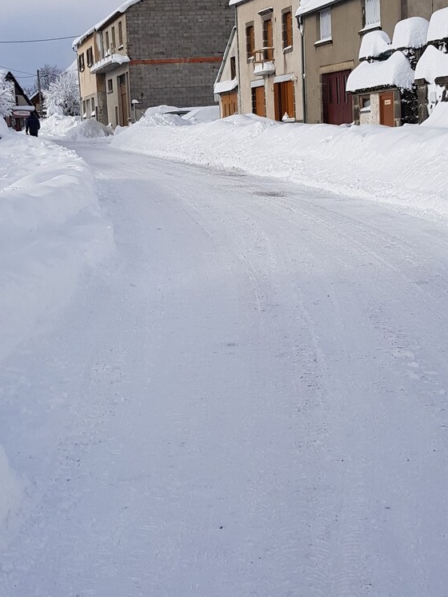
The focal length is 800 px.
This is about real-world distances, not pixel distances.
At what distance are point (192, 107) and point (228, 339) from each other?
4272 centimetres

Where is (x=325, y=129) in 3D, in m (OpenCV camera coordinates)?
(2.54, -4.25, 19.80)

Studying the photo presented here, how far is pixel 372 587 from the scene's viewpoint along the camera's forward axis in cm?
304

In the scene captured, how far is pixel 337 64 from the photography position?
26.5m

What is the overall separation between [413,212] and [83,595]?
9.09 m

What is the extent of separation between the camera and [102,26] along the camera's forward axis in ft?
174

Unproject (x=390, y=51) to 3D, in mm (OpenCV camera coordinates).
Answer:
(4101, -6065, 19244)

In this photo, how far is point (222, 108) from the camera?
1570 inches

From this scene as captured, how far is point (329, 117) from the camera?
27.9 meters

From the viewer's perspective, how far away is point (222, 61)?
4573 cm

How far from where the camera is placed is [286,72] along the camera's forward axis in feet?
99.9

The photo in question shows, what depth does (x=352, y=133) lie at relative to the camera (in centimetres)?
1745

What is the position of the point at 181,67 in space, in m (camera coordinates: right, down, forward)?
(-2.57, -13.92, 47.21)

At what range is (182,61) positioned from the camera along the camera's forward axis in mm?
47122
